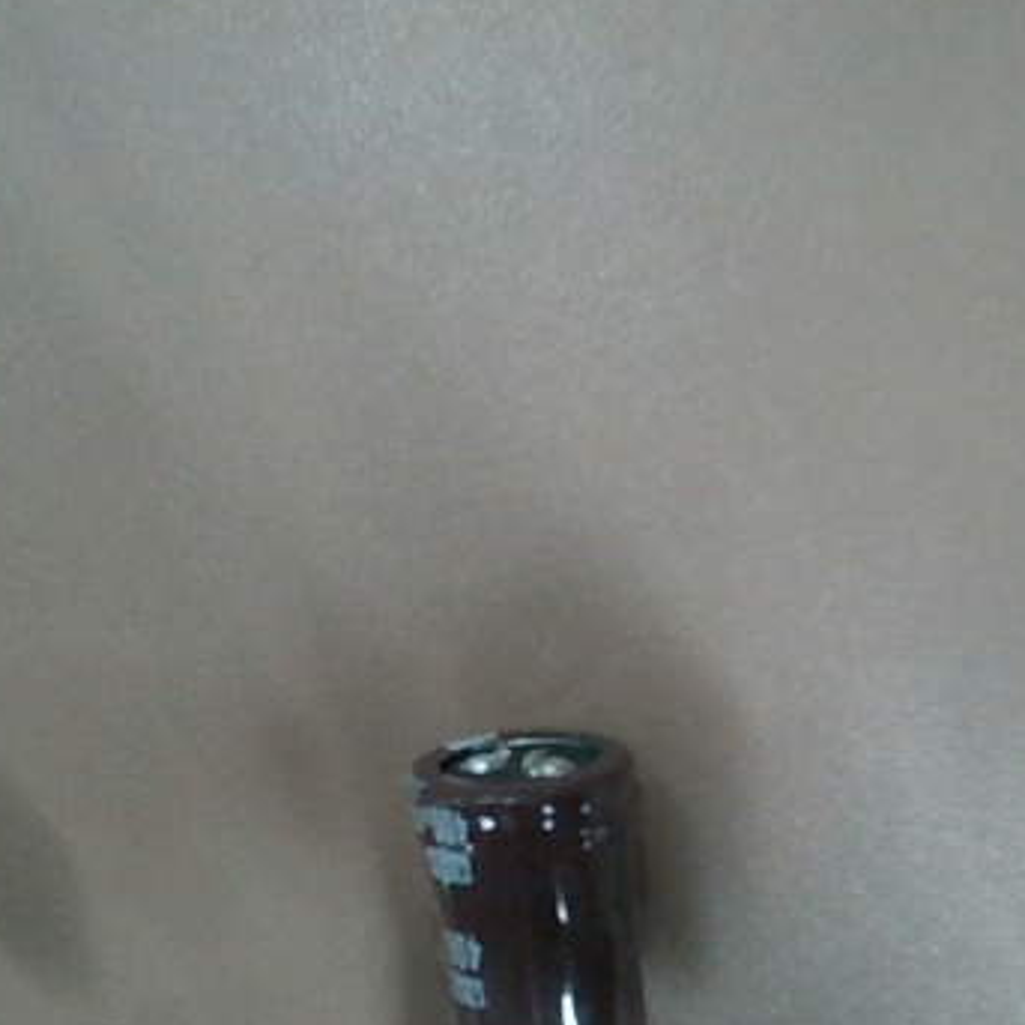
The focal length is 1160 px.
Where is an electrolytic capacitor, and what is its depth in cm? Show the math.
Location: (533, 969)
Edge pixels: (448, 987), (645, 974)
Size in the image = √((645 - 448)² + (987 - 974)²) = 197 px
Actual size ≈ 2.7 cm
Depth = focal length · actual size / size in the image = 1160 · 2.7 / 197 = 15.9 cm
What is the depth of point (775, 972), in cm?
17.7
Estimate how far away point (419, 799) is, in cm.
14.7
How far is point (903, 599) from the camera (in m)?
0.166
